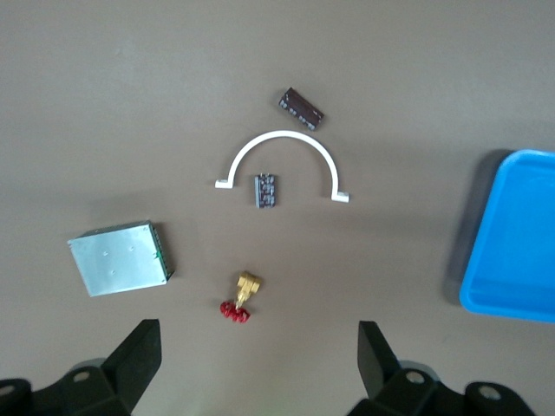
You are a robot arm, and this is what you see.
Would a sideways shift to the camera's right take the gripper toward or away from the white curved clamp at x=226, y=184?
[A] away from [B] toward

[A] away from

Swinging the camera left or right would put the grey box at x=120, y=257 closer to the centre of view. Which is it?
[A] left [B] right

[A] left

